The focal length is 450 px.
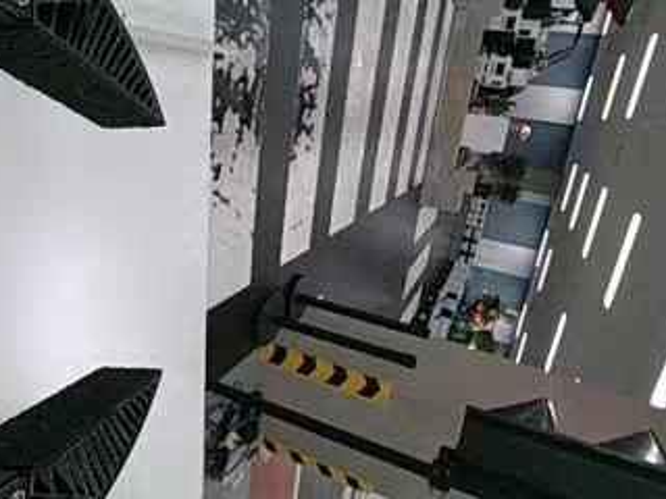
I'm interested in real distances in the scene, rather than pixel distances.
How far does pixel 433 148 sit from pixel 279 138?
14.842ft

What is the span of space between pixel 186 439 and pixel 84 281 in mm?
366

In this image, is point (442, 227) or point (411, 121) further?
point (442, 227)

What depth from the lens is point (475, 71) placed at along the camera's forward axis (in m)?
7.710

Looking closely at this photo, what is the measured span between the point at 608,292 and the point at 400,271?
2.667 m

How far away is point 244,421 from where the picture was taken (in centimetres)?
260.3

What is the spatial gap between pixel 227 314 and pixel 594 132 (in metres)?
10.491

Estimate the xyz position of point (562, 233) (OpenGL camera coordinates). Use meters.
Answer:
(5.475, 0.375, -10.813)

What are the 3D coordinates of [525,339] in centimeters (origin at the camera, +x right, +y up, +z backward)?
(483.6, -228.1, -1141.9)

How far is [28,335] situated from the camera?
407 millimetres

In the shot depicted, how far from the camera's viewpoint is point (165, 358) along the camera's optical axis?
1.977ft

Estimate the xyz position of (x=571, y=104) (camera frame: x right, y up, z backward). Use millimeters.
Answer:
(6993, 4260, -13279)

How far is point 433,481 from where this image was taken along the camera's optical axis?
1535 millimetres

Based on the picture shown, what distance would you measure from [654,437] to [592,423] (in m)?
0.867

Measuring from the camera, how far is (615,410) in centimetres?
257.5

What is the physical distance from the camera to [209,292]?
80.24 inches

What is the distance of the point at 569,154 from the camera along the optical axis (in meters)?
13.172

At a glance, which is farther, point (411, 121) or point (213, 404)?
point (411, 121)

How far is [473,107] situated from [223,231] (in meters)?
7.865

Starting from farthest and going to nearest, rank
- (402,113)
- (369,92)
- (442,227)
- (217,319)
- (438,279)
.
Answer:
(438,279) > (442,227) > (402,113) > (369,92) > (217,319)

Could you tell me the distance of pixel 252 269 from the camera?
2361 millimetres

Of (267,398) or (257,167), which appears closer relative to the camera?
(257,167)

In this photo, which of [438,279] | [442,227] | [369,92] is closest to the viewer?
[369,92]
